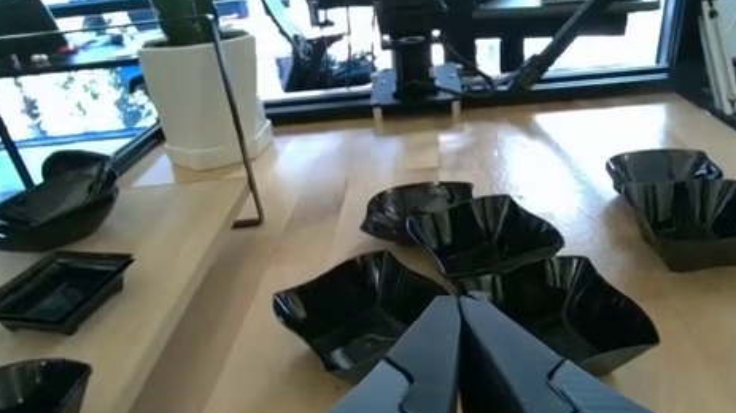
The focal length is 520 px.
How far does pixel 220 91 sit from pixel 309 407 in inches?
16.09

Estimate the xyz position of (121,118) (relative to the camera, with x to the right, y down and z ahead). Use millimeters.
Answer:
(-1453, -518, 3151)

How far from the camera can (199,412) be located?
0.928 feet

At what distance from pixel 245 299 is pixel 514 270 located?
0.194 m

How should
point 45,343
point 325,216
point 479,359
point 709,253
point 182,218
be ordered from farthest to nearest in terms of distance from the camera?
point 325,216
point 182,218
point 709,253
point 45,343
point 479,359

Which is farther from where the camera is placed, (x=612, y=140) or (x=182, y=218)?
(x=612, y=140)

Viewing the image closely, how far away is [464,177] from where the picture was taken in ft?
1.714

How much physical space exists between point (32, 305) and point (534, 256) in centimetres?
29.7

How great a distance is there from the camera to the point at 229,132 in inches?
23.86

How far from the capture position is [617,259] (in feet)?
1.190

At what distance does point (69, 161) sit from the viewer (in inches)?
23.96

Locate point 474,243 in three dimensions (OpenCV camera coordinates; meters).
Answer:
(0.080, 0.028, 0.381)

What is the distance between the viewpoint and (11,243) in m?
0.363

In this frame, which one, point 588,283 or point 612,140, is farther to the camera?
point 612,140

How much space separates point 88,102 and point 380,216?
320.5 centimetres

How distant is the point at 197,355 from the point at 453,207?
0.666 ft

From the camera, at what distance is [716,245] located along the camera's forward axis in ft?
1.058

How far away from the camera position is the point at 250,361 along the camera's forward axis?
31.6 centimetres

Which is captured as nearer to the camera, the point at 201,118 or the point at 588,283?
the point at 588,283

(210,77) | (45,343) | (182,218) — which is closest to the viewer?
(45,343)

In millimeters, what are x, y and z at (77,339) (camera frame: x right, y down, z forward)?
(-153, 70, 276)

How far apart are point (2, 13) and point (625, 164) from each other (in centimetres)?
211.6

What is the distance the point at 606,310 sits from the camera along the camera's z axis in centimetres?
27.6
